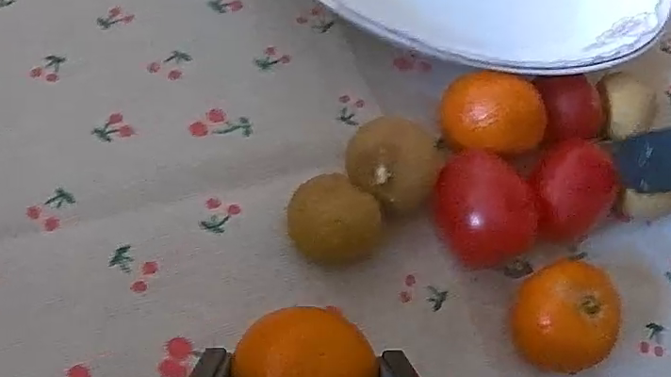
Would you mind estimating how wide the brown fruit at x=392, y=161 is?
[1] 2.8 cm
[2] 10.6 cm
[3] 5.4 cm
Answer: [1] 2.8 cm
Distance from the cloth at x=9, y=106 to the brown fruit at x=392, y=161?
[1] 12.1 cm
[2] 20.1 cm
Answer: [1] 12.1 cm
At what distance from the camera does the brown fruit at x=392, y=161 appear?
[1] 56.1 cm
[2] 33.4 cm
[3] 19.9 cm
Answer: [3] 19.9 cm
